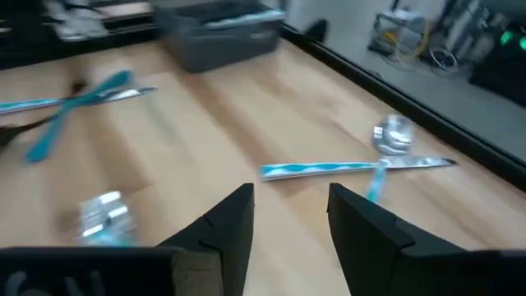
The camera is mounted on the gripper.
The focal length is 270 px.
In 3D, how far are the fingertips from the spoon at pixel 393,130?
247 mm
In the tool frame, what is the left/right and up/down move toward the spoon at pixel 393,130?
Right 136 mm, then down 34 mm
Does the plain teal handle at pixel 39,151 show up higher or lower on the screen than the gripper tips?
Higher
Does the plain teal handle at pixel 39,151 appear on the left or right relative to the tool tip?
Left
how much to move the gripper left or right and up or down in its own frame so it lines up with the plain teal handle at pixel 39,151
Left 241 mm, then down 41 mm
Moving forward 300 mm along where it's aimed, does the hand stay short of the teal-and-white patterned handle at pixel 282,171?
Nope
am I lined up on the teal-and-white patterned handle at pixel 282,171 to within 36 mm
Nope
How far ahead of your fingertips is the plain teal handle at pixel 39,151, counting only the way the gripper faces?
151 mm
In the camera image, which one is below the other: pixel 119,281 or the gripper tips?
Pixel 119,281
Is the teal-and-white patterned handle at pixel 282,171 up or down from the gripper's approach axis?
Down
